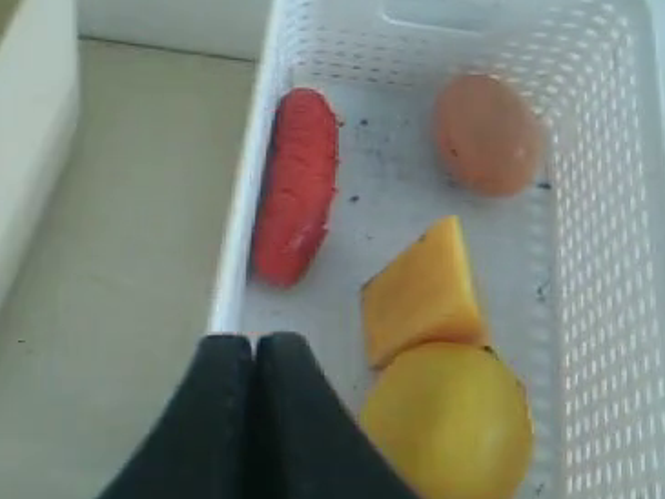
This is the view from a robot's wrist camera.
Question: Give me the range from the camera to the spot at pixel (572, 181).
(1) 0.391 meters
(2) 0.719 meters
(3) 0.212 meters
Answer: (1)

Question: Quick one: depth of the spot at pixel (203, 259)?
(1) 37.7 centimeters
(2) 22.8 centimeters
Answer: (1)

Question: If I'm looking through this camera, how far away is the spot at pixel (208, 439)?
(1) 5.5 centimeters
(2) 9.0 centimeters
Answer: (2)

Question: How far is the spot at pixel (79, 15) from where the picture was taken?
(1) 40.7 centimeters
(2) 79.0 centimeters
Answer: (1)

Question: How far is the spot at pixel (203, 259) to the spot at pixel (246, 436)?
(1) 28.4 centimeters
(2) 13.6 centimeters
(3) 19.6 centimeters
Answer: (1)

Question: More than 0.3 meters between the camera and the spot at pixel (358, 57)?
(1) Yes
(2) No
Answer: (1)

